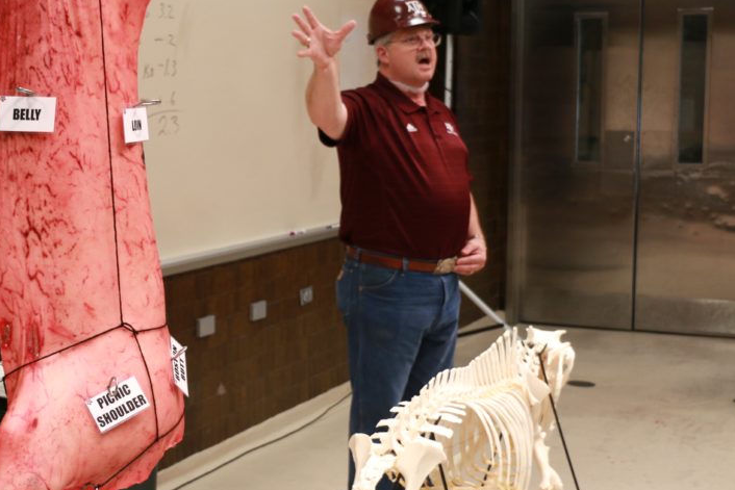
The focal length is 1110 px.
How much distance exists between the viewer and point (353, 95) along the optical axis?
3389 mm

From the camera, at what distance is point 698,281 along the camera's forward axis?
23.9ft

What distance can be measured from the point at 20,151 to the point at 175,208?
130 inches

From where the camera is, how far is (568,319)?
764 centimetres

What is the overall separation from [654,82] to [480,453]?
497 centimetres

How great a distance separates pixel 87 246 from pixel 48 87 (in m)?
0.15

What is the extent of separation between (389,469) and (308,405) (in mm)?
3348

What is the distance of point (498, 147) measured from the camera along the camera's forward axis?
763cm

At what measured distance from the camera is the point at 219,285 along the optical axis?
4.65m

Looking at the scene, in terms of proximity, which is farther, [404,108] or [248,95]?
[248,95]

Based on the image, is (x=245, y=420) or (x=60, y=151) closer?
(x=60, y=151)

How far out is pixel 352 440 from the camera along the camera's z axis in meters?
2.18

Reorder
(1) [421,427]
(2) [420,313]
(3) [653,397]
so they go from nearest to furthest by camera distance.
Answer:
(1) [421,427], (2) [420,313], (3) [653,397]

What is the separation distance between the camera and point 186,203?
14.4ft

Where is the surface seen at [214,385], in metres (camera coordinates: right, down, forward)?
(-0.64, 0.59, 4.68)

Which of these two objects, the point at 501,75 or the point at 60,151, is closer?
the point at 60,151

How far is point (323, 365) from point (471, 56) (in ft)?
8.21

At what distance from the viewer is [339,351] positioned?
226 inches

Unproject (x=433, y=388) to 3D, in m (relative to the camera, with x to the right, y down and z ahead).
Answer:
(0.14, 0.31, 2.43)

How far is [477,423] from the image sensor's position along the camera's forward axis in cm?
270

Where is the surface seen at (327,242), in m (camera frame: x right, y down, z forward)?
(-0.20, -0.01, 5.58)

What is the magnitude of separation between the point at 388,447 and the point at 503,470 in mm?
641

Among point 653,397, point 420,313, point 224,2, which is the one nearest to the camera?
point 420,313
